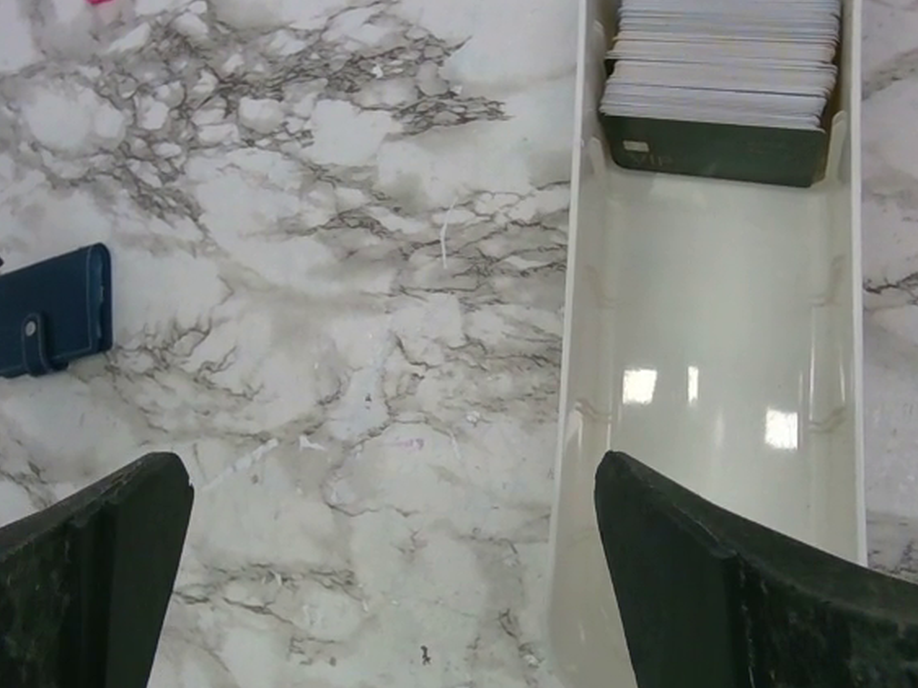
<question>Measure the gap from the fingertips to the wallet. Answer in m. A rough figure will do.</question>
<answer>The Euclidean distance from the gripper fingertips to the wallet is 0.42 m.</answer>
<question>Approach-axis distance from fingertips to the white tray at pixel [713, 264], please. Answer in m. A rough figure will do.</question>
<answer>The forward offset of the white tray from the gripper's fingertips along the gripper's axis is 0.17 m.</answer>
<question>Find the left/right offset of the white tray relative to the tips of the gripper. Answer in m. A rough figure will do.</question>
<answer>The left/right gap between the gripper fingers and the white tray measures 0.14 m to the right.</answer>
